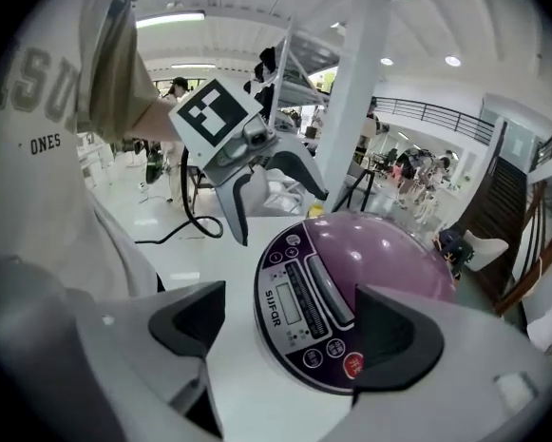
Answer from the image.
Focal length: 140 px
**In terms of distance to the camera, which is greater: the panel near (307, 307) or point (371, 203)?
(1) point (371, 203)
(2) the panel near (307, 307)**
(1)

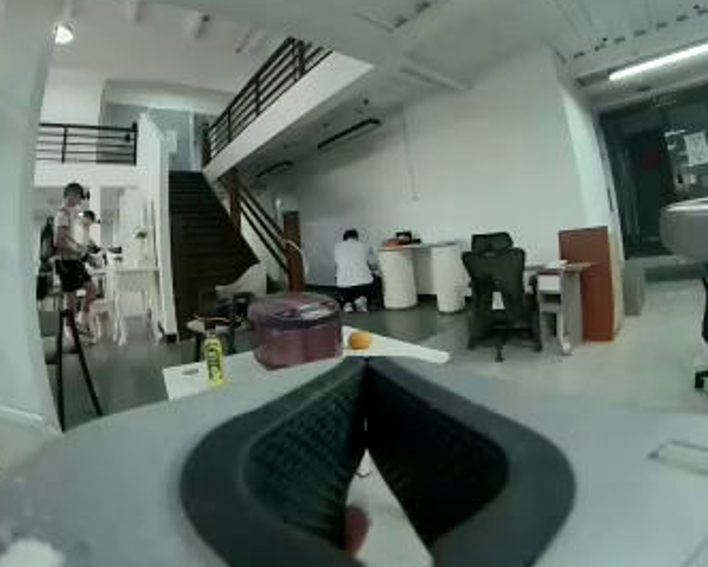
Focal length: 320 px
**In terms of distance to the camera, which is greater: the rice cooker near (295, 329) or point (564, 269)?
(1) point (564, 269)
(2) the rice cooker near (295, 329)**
(1)

